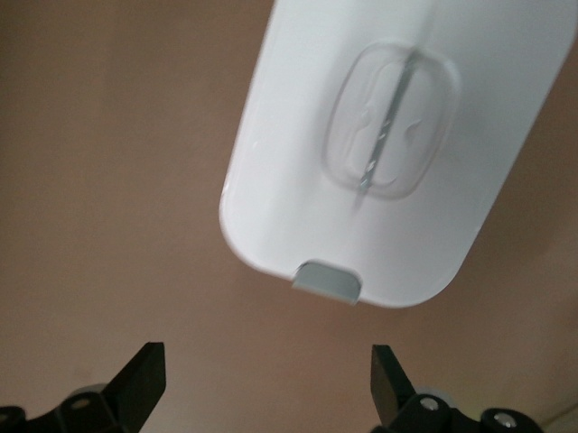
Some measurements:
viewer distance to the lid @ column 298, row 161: 0.312 meters
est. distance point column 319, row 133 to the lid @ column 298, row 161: 0.030 meters
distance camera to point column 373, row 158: 0.312 meters
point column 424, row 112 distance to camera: 0.301 meters
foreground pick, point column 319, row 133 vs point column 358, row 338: point column 319, row 133
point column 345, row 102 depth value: 0.299 meters
